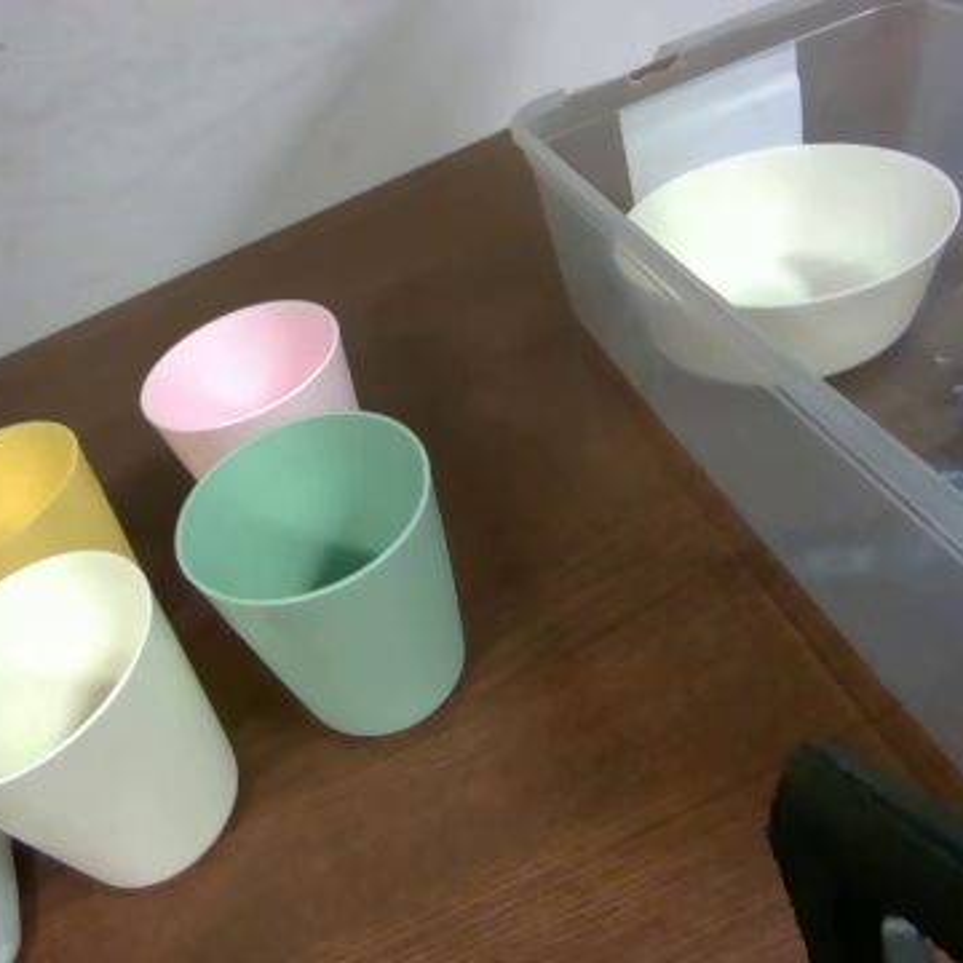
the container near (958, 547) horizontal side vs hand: right
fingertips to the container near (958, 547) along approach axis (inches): 3
